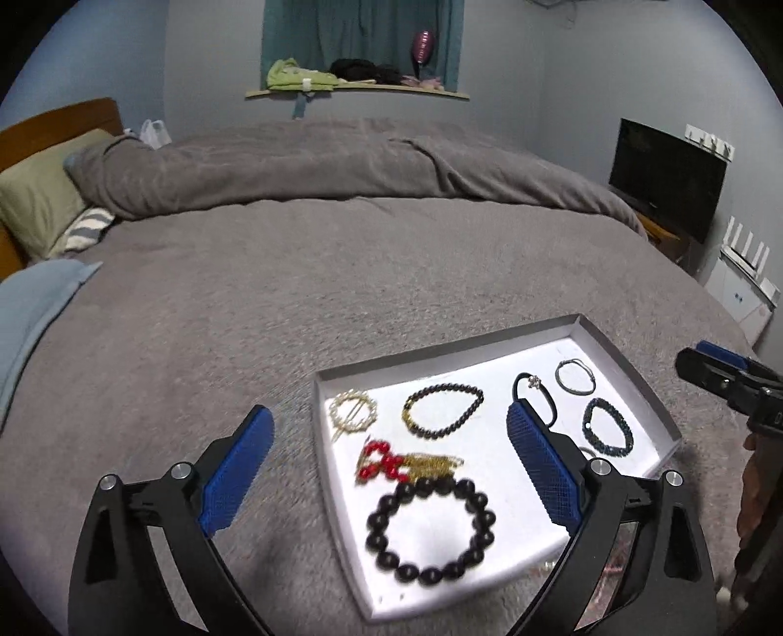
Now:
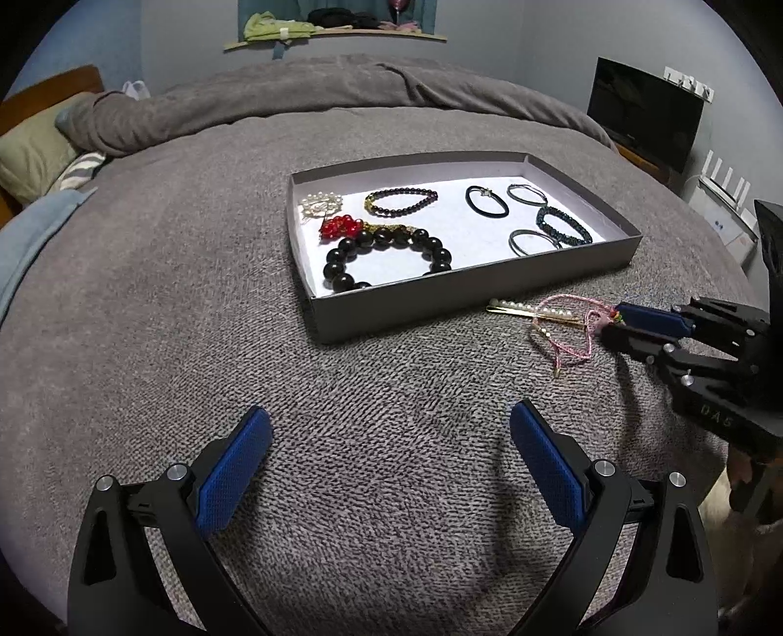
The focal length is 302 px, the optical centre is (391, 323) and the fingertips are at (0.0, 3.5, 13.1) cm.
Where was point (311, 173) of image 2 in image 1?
[342, 369]
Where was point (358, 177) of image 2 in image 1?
[397, 368]
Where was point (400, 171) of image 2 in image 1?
[442, 357]
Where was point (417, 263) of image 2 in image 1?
[461, 519]
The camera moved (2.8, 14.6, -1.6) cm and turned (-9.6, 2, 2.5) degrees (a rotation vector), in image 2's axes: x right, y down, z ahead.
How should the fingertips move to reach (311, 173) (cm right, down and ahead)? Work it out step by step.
Match in image 1: (342, 369)
Lens distortion: too large to triangulate
Depth by eye ≈ 26.2 cm
Right of the camera ≈ -7.8 cm
Down from the camera ≈ -14.7 cm
Offset = (right, down, depth) - fingertips = (-7.8, -14.7, 26.2) - (0.0, 3.5, 13.1) = (-7.8, -18.2, 13.1) cm
Between the fingers? no
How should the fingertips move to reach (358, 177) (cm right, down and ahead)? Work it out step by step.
Match in image 1: (397, 368)
Lens distortion: too large to triangulate
Depth by eye ≈ 28.0 cm
Right of the camera ≈ -3.3 cm
Down from the camera ≈ -14.9 cm
Offset = (right, down, depth) - fingertips = (-3.3, -14.9, 28.0) - (0.0, 3.5, 13.1) = (-3.3, -18.4, 14.9) cm
Between the fingers? no
